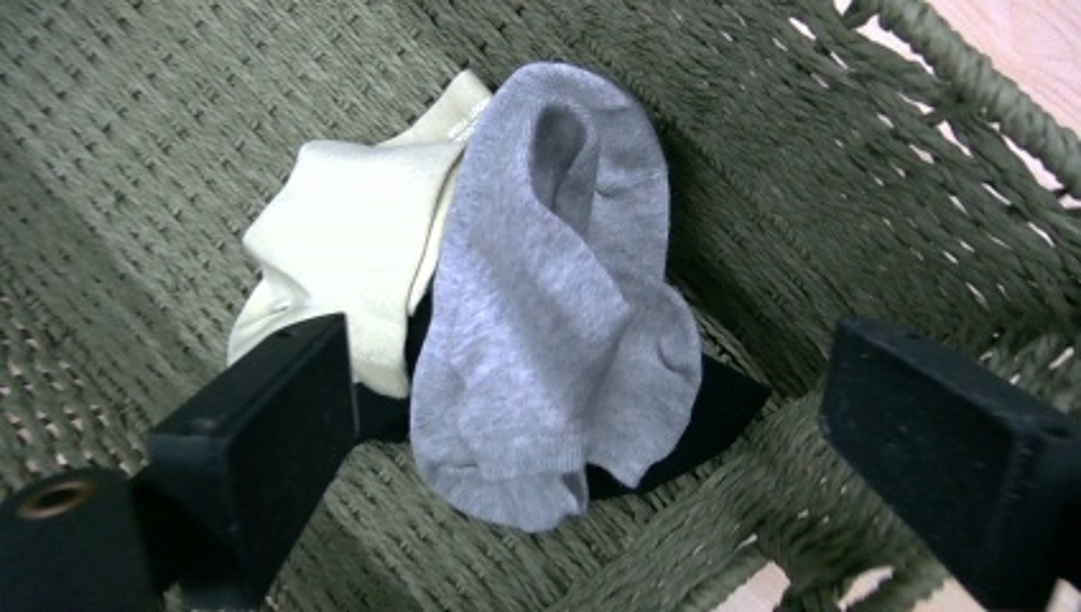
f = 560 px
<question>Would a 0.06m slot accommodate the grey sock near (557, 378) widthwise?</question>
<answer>no</answer>
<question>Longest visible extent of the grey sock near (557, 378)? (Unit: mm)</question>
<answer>I'd put the grey sock near (557, 378) at 148mm.</answer>
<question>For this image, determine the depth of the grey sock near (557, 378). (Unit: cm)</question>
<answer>Close to 17.3cm.</answer>
